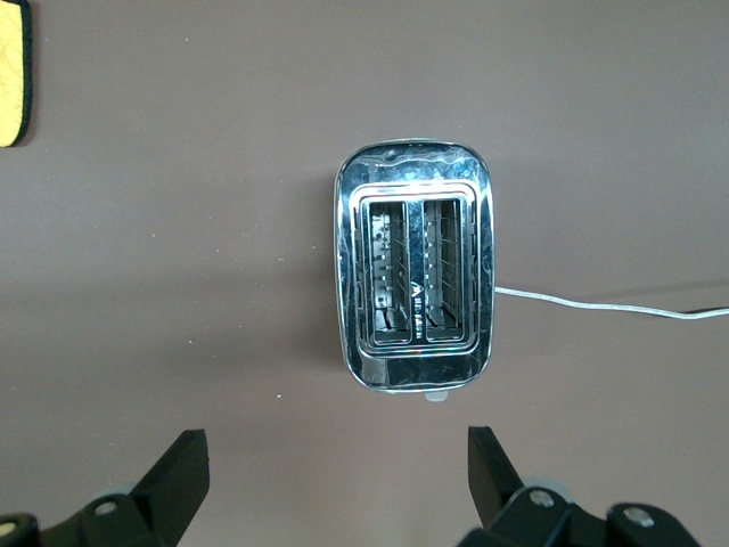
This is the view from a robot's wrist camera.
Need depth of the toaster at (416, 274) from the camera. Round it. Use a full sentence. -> The estimated depth of the toaster at (416, 274) from the camera is 17 inches.
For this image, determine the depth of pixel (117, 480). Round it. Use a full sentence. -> As far as I can tell, pixel (117, 480) is 25 inches from the camera.
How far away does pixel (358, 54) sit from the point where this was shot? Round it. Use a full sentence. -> The picture puts pixel (358, 54) at a depth of 22 inches.
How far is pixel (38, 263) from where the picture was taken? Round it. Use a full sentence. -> The distance from the camera to pixel (38, 263) is 24 inches.
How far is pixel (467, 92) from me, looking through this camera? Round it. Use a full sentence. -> The depth of pixel (467, 92) is 23 inches.
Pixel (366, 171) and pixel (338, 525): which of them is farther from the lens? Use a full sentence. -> In terms of distance to the camera, between pixel (366, 171) and pixel (338, 525) the larger belongs to pixel (338, 525).
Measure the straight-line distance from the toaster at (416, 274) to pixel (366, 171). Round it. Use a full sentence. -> The 3D distance between the toaster at (416, 274) and pixel (366, 171) comes to 4 inches.
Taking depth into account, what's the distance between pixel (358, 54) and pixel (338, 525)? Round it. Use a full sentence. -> The straight-line distance between pixel (358, 54) and pixel (338, 525) is 26 inches.
